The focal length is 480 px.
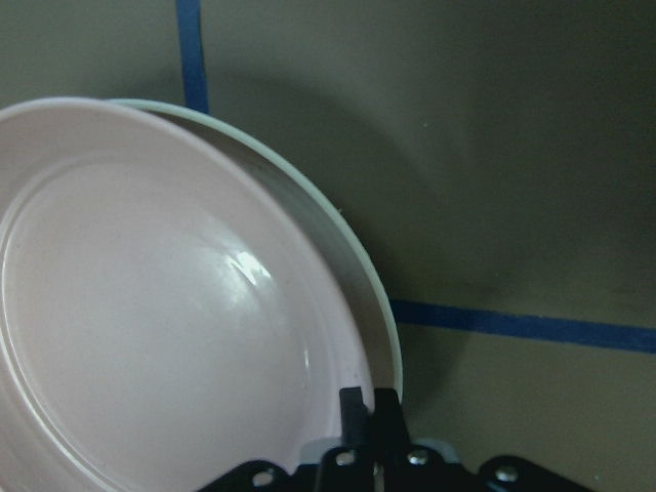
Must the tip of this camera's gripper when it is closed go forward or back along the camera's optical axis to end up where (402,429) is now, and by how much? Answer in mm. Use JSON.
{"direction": "back", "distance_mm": 32}

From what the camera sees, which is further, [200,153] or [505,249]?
[505,249]

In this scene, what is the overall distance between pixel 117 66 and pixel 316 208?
4.08 inches

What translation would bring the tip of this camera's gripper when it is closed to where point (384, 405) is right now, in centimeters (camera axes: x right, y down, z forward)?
(0.4, -1.0, -1.8)

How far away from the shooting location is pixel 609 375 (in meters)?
0.179

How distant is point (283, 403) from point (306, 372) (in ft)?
0.060

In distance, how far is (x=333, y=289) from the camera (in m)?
0.151

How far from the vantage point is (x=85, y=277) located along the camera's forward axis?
0.196m

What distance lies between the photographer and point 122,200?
0.174 metres

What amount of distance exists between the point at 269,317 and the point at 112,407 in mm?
93

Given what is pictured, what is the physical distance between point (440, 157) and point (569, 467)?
0.459ft

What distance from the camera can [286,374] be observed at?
177 millimetres

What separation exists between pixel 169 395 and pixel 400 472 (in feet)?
0.399

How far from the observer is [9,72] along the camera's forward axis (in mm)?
208

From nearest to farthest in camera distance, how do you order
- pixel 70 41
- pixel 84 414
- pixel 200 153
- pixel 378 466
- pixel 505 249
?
pixel 378 466 < pixel 200 153 < pixel 505 249 < pixel 70 41 < pixel 84 414

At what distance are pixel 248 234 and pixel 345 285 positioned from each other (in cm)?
3.9

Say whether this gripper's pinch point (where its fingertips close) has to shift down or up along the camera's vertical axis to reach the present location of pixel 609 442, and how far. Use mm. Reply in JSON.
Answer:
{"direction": "down", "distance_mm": 20}

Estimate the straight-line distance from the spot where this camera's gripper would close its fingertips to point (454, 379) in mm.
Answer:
54

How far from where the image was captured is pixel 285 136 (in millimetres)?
183

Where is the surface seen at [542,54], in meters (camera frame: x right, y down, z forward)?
(0.068, -0.062, 0.151)

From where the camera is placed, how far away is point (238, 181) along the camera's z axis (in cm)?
15.4

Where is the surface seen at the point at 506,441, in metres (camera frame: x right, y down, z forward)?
(0.074, 0.082, 0.200)

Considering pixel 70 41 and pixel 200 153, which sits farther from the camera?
pixel 70 41

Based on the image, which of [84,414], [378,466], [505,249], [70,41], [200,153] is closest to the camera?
[378,466]

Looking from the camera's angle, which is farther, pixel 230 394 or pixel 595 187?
pixel 230 394

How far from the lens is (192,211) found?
0.550 ft

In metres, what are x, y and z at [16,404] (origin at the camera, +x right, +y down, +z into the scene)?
(-0.147, 0.073, 0.221)
